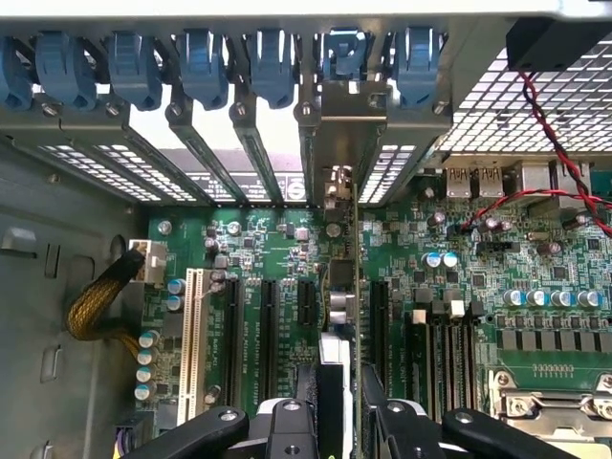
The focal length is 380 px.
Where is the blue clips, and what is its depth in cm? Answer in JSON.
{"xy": [273, 61], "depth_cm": 10.2}
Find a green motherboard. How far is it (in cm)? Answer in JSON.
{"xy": [278, 239], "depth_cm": 22.2}
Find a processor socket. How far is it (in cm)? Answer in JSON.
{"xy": [553, 409], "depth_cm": 19.8}
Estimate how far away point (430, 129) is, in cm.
11.7
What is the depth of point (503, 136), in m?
0.170
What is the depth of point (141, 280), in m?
0.200
